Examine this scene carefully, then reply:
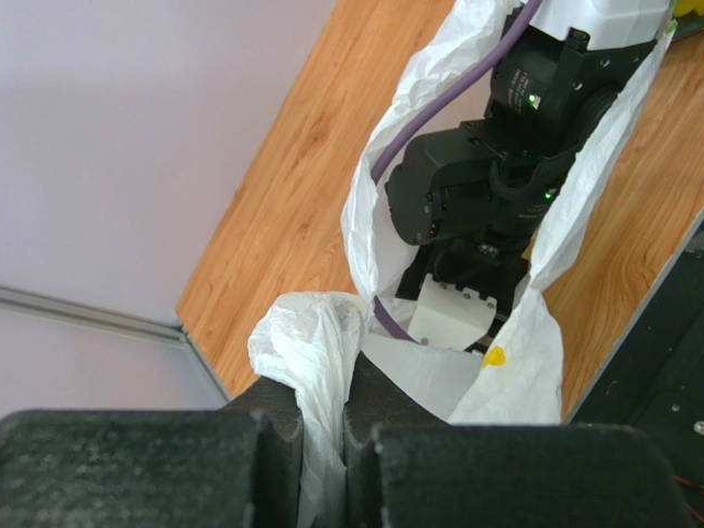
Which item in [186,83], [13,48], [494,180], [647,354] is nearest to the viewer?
[494,180]

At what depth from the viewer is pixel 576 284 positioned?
0.46 metres

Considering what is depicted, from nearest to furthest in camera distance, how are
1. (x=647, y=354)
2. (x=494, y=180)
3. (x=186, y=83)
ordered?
(x=494, y=180)
(x=647, y=354)
(x=186, y=83)

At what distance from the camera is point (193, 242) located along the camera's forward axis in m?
0.91

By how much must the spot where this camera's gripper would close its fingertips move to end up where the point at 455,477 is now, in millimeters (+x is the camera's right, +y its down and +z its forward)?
(15, -6, -118)

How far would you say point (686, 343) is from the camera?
0.39m

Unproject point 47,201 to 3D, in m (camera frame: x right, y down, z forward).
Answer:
(-0.483, -0.099, 0.728)

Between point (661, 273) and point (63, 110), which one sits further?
point (63, 110)

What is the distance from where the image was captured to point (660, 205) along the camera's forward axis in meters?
0.43

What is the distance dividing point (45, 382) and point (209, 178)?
1.418ft

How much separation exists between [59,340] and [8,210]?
21.5 centimetres

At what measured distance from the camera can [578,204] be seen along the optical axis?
25.8 centimetres

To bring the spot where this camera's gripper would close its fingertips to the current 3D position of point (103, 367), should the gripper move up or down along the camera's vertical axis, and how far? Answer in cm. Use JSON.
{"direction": "down", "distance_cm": 14.5}

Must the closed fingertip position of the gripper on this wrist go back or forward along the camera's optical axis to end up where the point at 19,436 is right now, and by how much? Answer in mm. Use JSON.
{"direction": "back", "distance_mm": 118}

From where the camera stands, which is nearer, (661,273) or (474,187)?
(474,187)

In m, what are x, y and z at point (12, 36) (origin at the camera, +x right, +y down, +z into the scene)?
(-0.463, -0.310, 0.624)

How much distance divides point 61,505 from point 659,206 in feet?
1.64

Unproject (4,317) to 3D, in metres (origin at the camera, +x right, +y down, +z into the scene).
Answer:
(-0.543, 0.083, 0.711)

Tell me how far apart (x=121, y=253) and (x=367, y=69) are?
0.53 metres

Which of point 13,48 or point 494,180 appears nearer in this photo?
point 494,180

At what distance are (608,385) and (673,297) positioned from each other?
92 mm

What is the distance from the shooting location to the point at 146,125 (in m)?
0.77

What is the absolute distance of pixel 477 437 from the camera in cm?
3.3

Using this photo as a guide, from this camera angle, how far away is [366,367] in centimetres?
10.1

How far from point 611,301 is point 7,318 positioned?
821 mm

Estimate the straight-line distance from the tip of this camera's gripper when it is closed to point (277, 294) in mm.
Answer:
605

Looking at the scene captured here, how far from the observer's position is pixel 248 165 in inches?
35.91
